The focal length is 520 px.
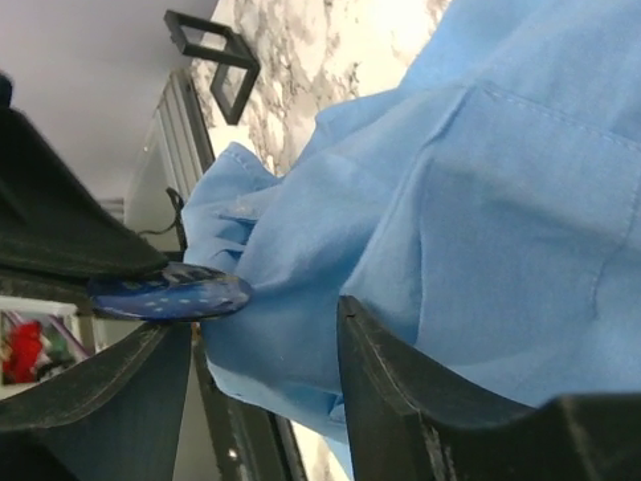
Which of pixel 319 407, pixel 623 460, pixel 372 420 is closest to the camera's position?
pixel 623 460

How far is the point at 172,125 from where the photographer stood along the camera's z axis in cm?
68.1

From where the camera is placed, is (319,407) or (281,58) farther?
(281,58)

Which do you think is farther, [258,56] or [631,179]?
[258,56]

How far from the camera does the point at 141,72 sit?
0.667 meters

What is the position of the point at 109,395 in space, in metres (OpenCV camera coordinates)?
(-0.033, 0.024, 0.078)

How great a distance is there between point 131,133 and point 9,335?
170.2cm

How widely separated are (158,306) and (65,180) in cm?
5.8

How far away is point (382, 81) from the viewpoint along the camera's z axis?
35.8cm

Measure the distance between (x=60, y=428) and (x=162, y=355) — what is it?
0.048 meters

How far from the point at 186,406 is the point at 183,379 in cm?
53.8

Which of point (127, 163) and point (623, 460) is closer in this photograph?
point (623, 460)

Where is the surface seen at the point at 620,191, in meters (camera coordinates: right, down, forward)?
(0.111, -0.018, 0.199)

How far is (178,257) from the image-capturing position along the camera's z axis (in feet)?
2.062

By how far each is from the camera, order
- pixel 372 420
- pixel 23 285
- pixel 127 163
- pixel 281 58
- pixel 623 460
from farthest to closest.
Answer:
pixel 127 163
pixel 281 58
pixel 23 285
pixel 372 420
pixel 623 460

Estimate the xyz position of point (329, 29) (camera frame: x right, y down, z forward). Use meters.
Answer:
(0.006, -0.165, 0.406)

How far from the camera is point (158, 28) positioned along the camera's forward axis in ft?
2.041

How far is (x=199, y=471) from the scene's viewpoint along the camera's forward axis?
1.934ft

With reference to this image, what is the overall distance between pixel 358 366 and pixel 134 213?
77.8cm

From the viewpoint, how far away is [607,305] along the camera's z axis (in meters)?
0.196

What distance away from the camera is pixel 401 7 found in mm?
344

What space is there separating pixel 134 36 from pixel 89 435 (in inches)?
25.51

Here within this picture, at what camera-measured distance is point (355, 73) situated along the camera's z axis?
1.246 ft
